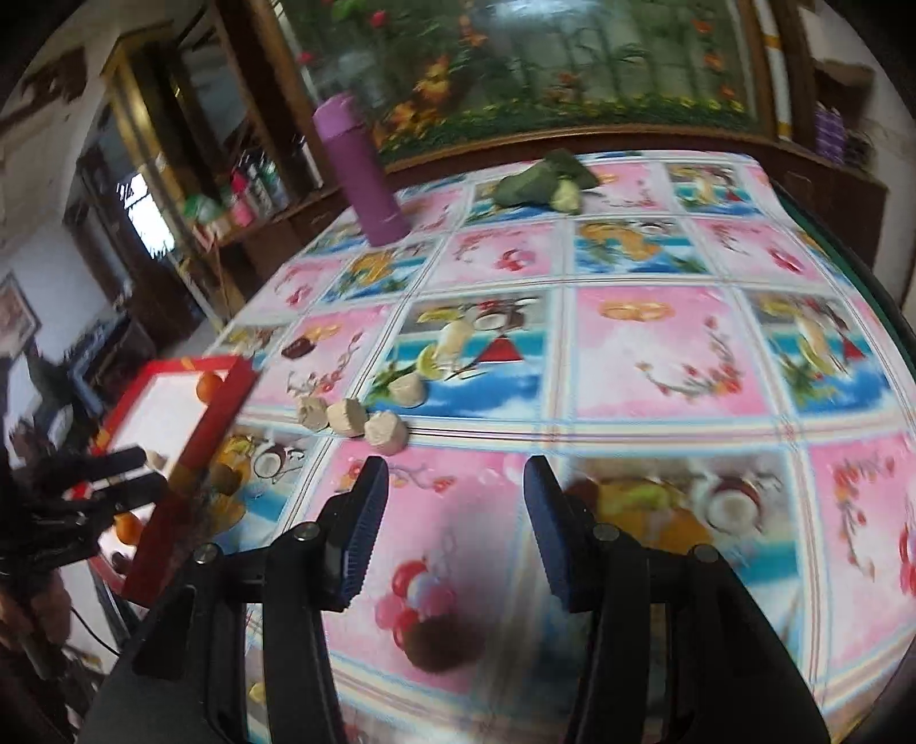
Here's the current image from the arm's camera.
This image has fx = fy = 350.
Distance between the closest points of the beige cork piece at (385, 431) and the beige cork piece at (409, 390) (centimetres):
2.1 centimetres
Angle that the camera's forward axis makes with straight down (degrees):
48°
